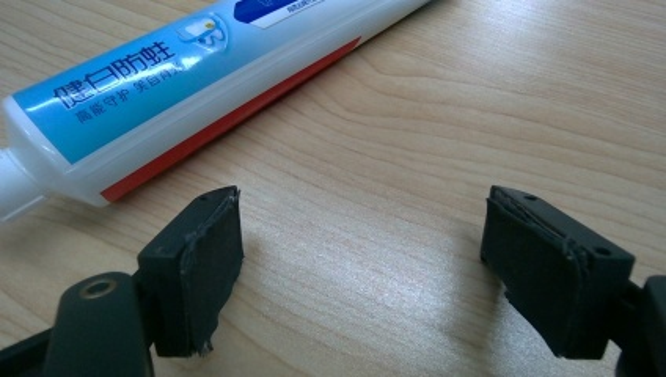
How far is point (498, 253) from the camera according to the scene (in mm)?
83

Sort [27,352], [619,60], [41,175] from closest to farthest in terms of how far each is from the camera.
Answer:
[27,352] < [41,175] < [619,60]

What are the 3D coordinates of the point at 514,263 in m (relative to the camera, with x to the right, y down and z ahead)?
(0.041, 0.017, 0.076)

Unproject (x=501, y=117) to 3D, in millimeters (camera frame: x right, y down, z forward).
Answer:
(66, -28, 132)

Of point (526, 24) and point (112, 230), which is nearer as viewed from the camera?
point (112, 230)

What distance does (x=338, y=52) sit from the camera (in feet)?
0.444

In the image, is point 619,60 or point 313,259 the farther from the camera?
point 619,60

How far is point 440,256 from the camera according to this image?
0.348ft

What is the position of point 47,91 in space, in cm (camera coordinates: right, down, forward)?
(-7.5, -2.5, 8.9)

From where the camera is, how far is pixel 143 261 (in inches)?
2.41

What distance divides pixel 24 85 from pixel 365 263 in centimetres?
15.9

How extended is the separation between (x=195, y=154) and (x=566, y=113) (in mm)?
143

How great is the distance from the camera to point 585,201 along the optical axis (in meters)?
0.114

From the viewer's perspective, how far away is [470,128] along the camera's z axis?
130 millimetres

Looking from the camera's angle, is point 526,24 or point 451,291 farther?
point 526,24

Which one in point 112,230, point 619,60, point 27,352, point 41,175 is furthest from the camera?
point 619,60

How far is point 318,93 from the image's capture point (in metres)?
0.139

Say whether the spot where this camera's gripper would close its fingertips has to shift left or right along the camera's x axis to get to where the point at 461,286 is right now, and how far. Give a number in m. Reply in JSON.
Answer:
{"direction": "right", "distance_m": 0.030}

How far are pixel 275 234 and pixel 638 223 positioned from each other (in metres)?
0.118

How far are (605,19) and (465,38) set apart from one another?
0.226ft

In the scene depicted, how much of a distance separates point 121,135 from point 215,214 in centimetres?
4.3

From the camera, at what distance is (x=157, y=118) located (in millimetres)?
99

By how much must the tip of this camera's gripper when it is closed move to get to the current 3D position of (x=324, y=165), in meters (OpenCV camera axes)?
(-0.012, -0.015, 0.010)

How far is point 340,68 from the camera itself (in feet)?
0.477

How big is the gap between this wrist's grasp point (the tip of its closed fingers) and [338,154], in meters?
0.023

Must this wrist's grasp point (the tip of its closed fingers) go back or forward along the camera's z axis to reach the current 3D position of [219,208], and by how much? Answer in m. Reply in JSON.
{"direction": "back", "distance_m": 0.033}

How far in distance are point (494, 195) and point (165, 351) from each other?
79mm
